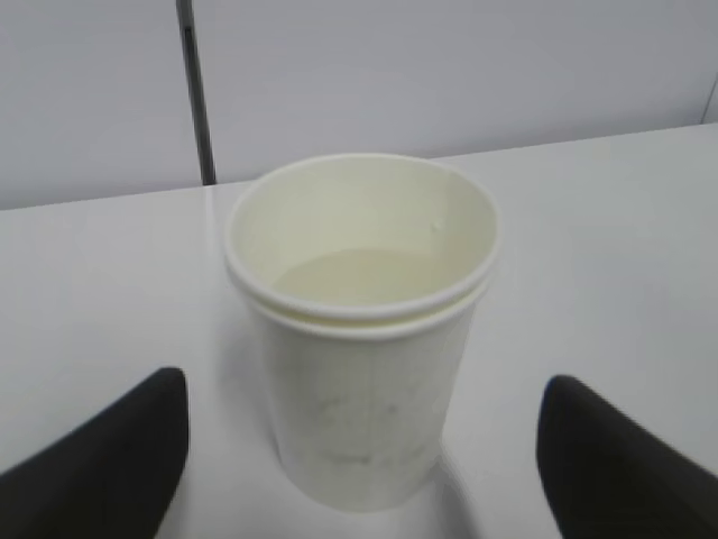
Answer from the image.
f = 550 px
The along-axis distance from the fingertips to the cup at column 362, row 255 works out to 7 centimetres.
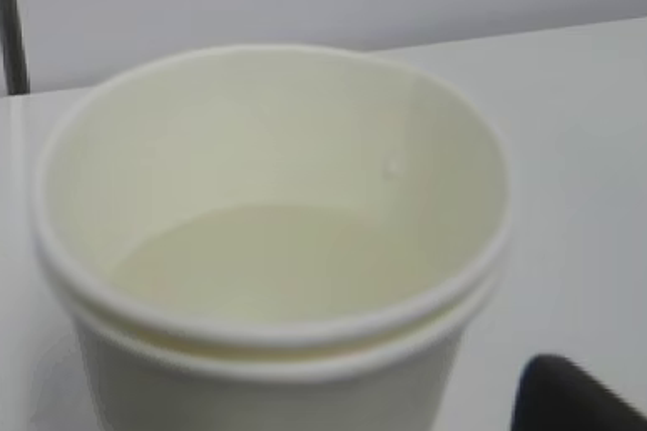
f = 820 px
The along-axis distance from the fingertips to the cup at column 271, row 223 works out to 5 centimetres.
